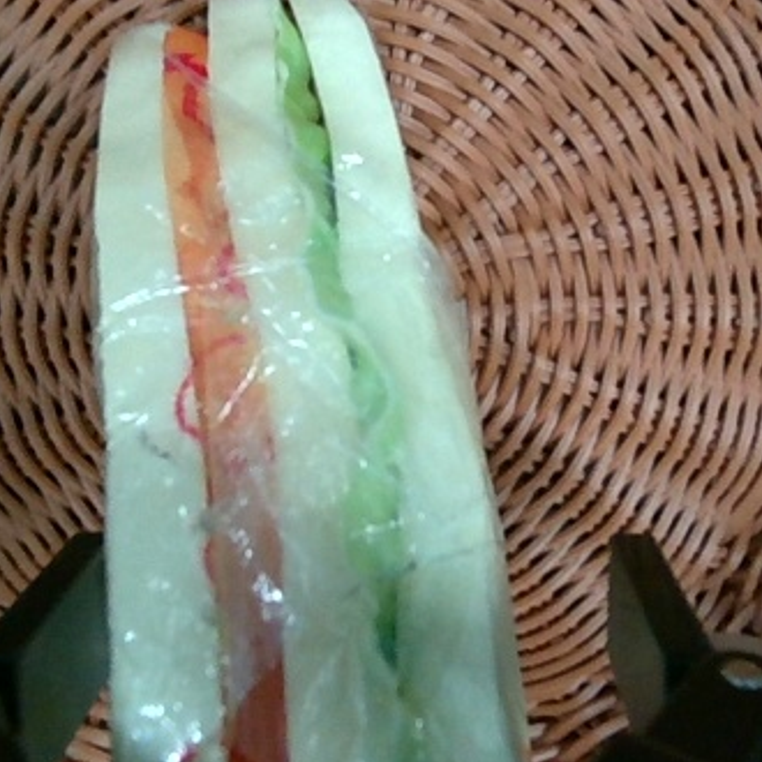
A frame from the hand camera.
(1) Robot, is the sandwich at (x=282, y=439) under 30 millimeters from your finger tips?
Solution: nope
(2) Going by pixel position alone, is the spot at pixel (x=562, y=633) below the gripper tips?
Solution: yep
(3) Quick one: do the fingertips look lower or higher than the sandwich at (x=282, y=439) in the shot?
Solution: lower
